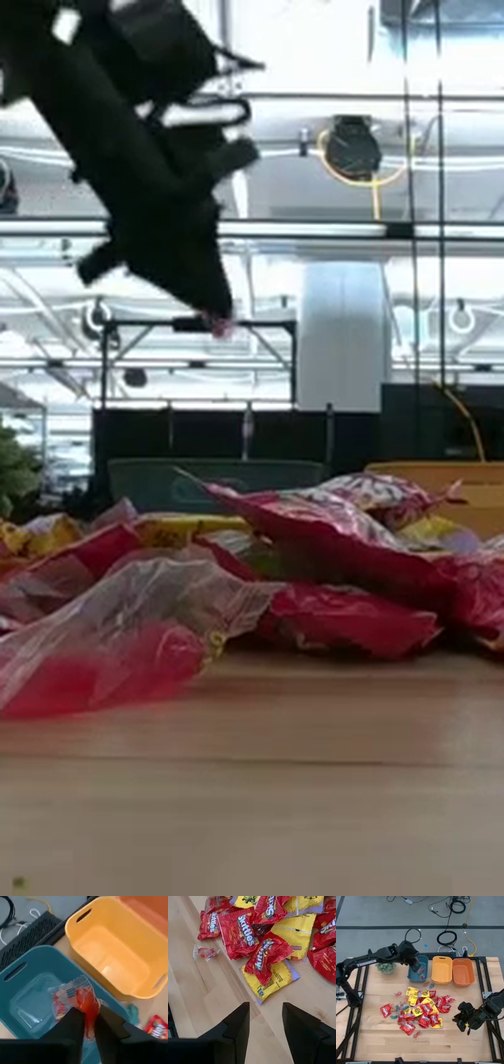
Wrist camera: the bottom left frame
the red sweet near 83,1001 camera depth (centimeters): 9
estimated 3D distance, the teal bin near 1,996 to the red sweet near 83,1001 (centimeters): 20
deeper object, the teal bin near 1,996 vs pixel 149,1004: pixel 149,1004
